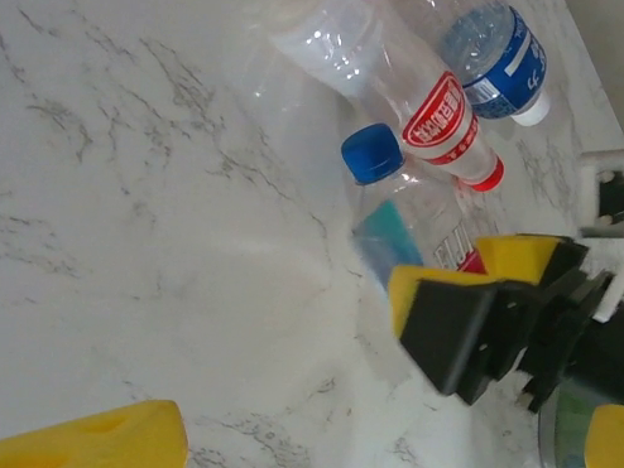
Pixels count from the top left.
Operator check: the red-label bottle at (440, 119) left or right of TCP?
right

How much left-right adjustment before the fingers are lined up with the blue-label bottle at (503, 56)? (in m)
0.070m to the right

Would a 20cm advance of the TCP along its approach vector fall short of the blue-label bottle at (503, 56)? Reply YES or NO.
YES

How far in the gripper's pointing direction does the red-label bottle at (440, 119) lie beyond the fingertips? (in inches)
8.4in

